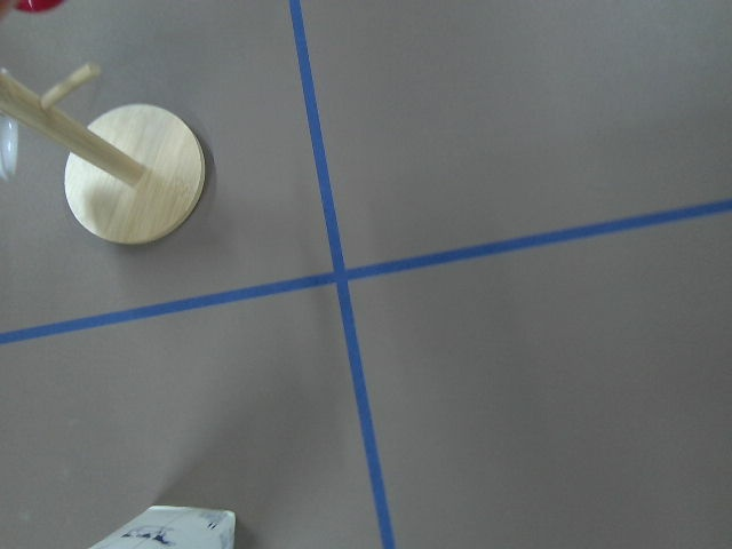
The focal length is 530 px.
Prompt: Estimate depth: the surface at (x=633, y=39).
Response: 42.2 cm.

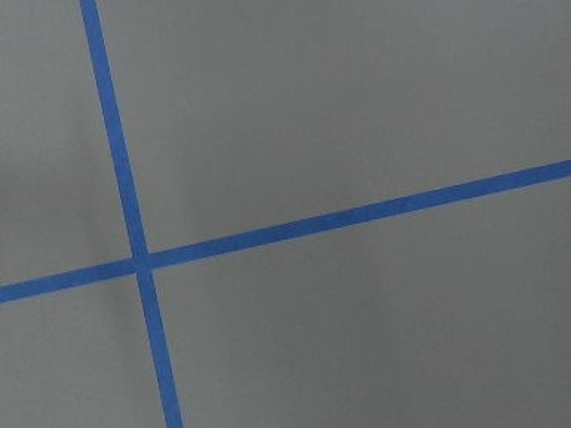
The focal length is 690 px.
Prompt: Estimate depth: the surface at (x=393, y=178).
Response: 43.2 cm.

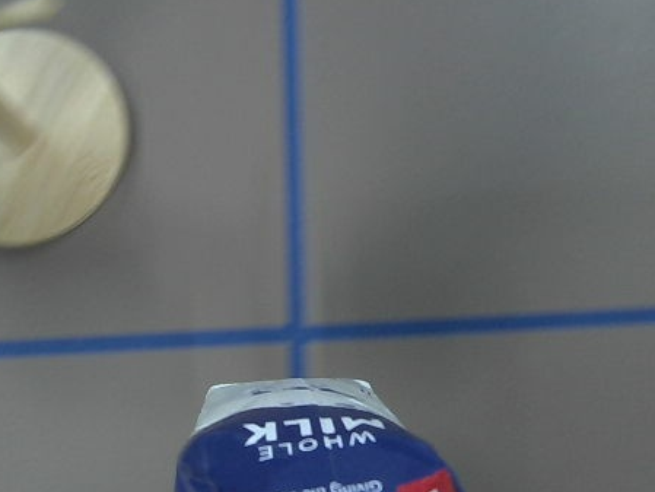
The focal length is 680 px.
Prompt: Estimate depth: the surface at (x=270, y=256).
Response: 42.8 cm.

